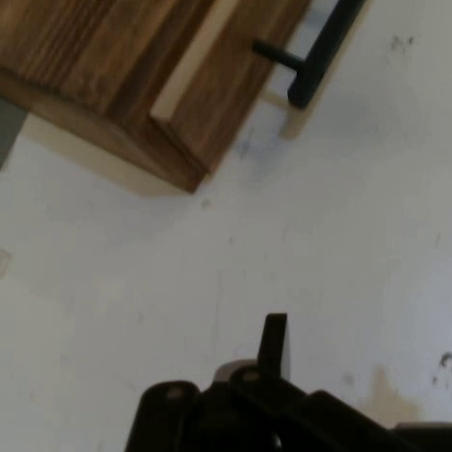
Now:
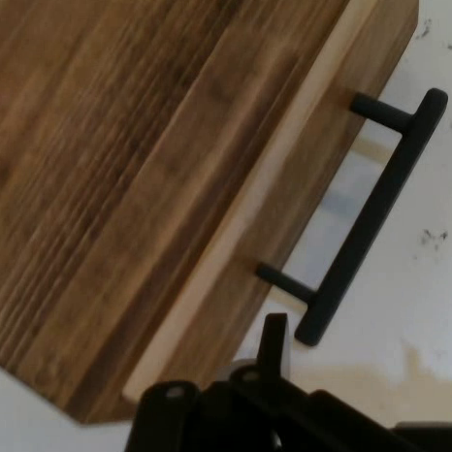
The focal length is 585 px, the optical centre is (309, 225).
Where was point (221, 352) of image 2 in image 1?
[223, 125]
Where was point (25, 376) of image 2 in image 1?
[69, 92]
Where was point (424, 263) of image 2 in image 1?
[393, 63]
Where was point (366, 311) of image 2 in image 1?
[344, 104]
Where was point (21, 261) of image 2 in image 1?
[60, 7]
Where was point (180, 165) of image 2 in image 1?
out of view
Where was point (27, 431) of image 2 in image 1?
[47, 215]
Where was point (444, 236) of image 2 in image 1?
[410, 40]
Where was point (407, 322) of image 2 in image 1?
[379, 110]
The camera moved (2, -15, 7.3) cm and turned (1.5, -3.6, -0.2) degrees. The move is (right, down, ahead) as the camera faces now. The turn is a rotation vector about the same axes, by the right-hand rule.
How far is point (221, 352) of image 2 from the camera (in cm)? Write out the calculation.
In image 1: (223, 125)
Lens distortion: small
With the camera's turn undone = (223, 125) rotated by (-1.5, 3.6, 0.2) degrees = (261, 141)
Shift in y = 141 − 352 = -211 px
Pixels from centre = 141 − 225 = -84 px
Depth = (focal length × move down − pixels from centre × move ahead) / shift = (585 × (-15) − (-84) × 7.3) / (-211) = (-8775 − (-613.2)) / (-211) = -8161.8 / (-211) = 38.7 cm
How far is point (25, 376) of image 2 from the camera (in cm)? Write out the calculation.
In image 1: (69, 92)
Lens distortion: small
With the camera's turn undone = (69, 92) rotated by (-1.5, 3.6, 0.2) degrees = (113, 110)
Shift in y = 110 − 376 = -266 px
Pixels from centre = 110 − 225 = -115 px
Depth = (focal length × move down − pixels from centre × move ahead) / shift = (585 × (-15) − (-115) × 7.3) / (-266) = (-8775 − (-839.5)) / (-266) = -7935.5 / (-266) = 29.8 cm
